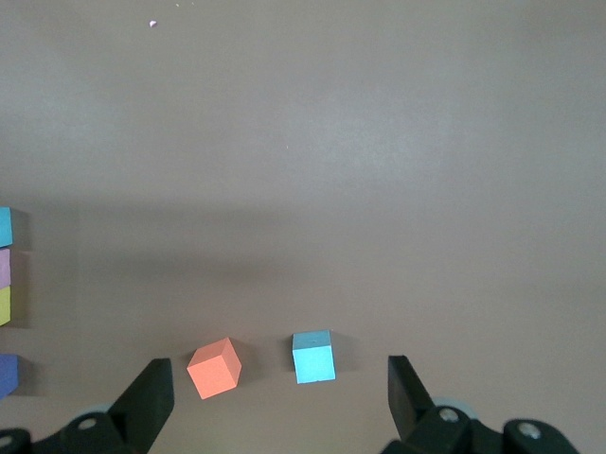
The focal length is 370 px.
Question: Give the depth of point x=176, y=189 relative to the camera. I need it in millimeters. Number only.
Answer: 582

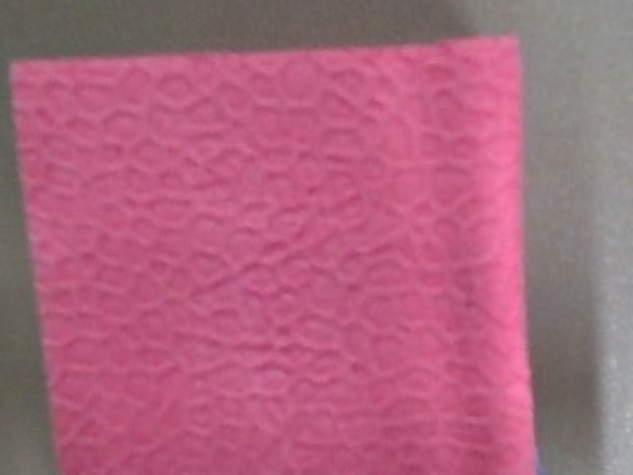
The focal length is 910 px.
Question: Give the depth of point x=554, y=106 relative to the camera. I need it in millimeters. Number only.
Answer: 157

